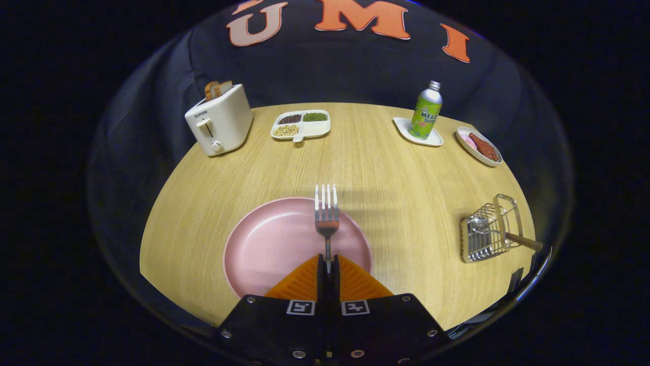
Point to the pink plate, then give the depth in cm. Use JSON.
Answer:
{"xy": [269, 244], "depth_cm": 22.9}

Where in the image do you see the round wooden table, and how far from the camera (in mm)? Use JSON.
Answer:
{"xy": [396, 168], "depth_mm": 335}

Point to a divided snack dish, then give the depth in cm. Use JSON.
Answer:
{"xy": [301, 124], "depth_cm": 42.3}

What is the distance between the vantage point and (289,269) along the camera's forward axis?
20.7 centimetres

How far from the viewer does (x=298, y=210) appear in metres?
0.262

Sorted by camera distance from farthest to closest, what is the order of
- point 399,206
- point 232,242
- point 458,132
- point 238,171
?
1. point 458,132
2. point 238,171
3. point 399,206
4. point 232,242

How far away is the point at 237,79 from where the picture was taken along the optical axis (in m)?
0.514

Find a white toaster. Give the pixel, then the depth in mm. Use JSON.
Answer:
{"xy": [219, 122], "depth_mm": 293}

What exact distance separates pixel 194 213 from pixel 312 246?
0.888ft

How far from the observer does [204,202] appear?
0.935ft

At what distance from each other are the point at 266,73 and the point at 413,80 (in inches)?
24.12

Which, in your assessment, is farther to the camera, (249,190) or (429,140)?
(429,140)

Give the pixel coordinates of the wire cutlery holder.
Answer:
(487, 231)

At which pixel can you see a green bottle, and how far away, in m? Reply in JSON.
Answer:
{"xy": [426, 111], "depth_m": 0.322}

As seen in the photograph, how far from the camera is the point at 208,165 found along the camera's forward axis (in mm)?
358

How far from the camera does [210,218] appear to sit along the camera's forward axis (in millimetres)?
262

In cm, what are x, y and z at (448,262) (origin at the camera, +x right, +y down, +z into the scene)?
(19.9, 13.8, 19.8)

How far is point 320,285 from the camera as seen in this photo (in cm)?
9.0

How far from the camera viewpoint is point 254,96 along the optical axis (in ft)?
2.024

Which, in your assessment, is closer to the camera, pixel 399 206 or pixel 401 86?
pixel 399 206

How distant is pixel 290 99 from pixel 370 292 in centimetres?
79.4

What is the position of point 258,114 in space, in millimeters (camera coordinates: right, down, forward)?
(-269, -331, 534)

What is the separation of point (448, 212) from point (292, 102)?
0.744m
